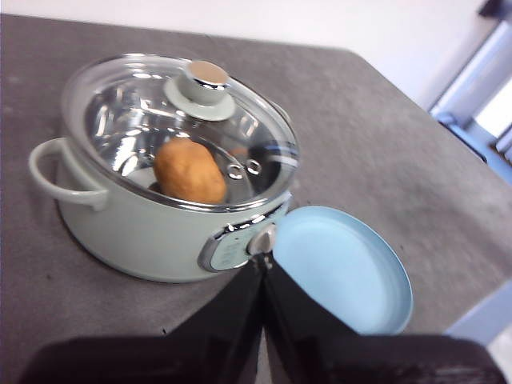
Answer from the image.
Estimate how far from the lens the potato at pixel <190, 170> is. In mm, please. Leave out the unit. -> 371
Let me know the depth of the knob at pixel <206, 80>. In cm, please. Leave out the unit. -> 33.2
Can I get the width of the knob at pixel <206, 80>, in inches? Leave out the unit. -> 2.3
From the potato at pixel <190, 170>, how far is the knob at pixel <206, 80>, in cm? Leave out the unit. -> 9.2
